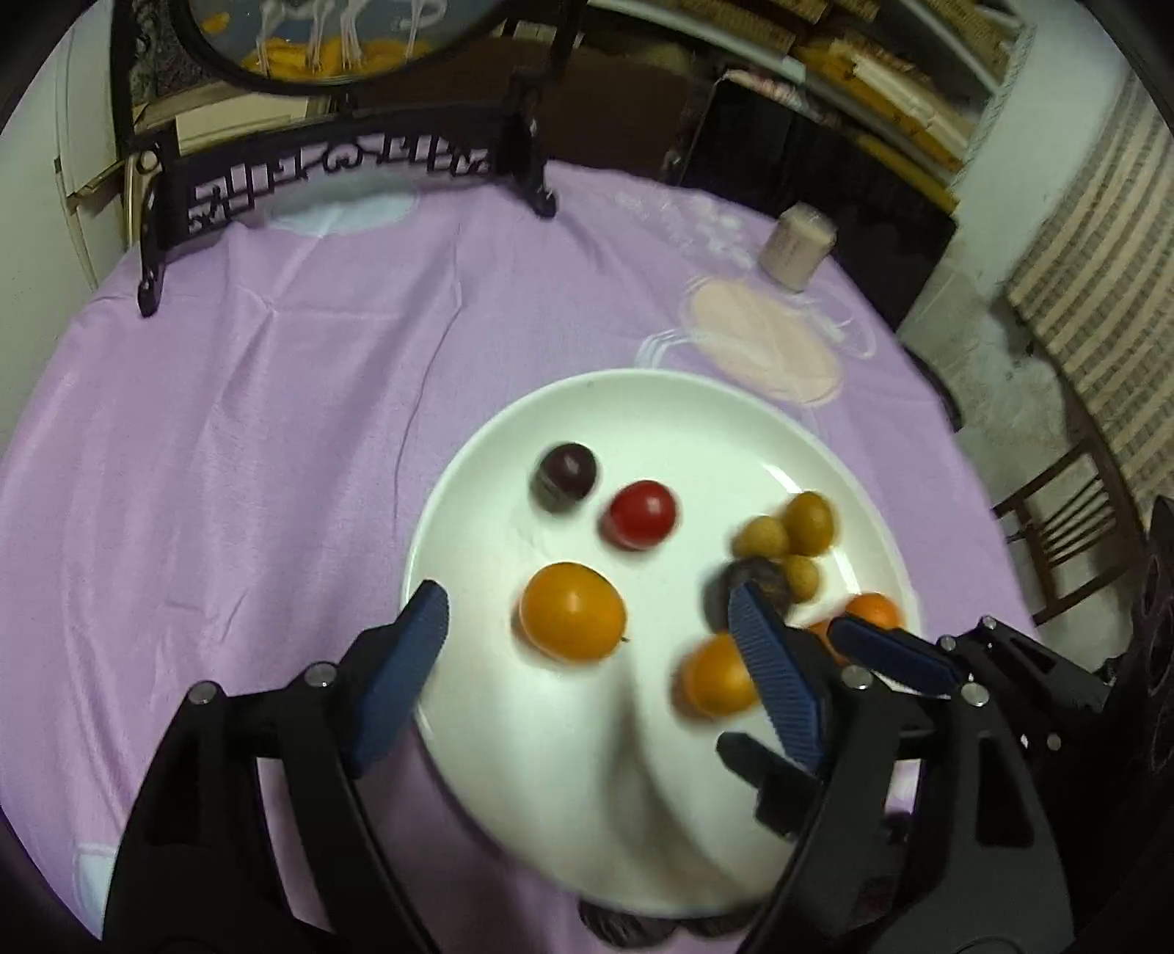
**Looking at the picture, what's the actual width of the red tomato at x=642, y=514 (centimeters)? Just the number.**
2.9

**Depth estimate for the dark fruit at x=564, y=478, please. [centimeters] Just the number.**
18.5

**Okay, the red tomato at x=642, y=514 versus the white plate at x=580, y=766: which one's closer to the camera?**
white plate

